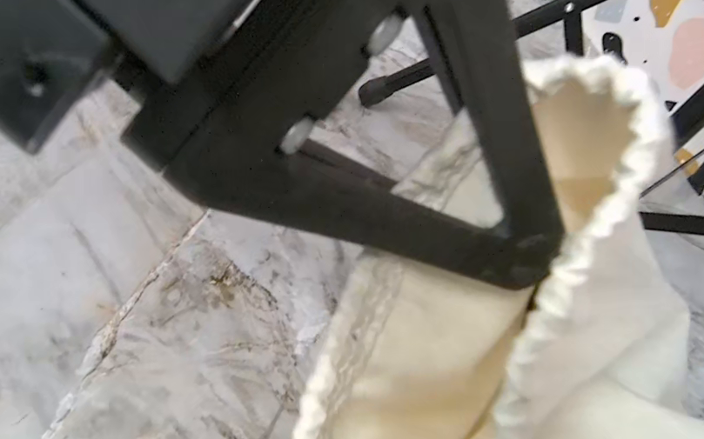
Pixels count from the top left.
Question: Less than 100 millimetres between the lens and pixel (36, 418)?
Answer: No

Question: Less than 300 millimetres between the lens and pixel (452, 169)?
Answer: Yes

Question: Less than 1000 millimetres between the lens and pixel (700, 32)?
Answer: Yes

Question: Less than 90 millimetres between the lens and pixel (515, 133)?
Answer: No

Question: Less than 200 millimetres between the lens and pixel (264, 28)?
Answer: Yes

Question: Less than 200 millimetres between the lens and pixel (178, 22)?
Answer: Yes

